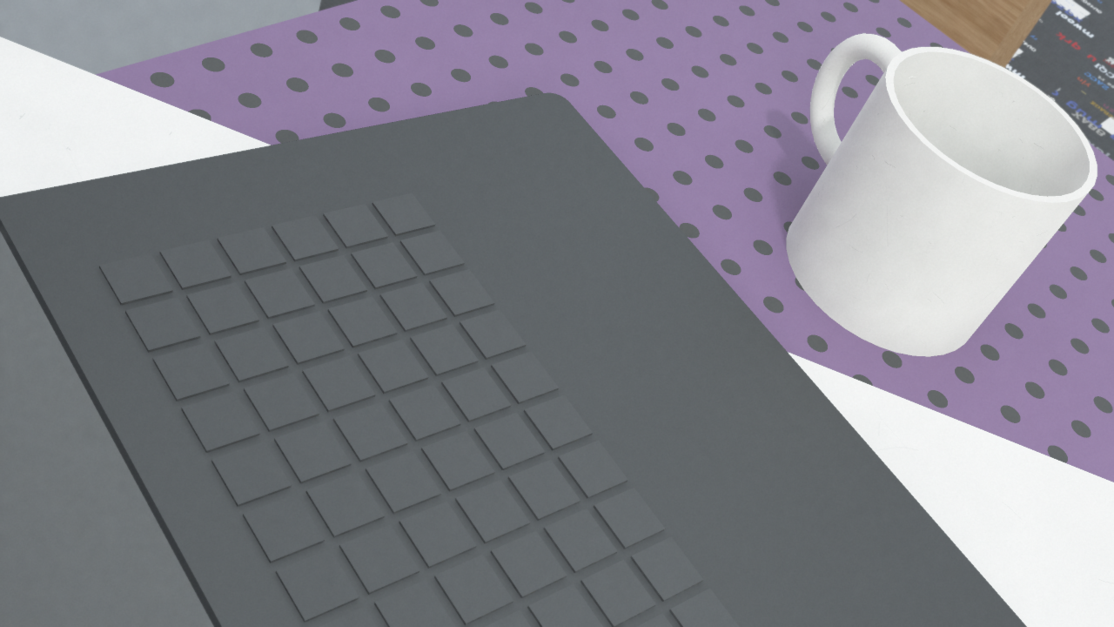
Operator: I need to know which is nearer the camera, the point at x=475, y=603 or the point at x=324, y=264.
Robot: The point at x=475, y=603.
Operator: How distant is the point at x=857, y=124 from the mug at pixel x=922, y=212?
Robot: 0.046 m.
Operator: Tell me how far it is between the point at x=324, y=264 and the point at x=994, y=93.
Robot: 0.270 m.
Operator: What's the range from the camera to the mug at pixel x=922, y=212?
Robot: 0.455 m.
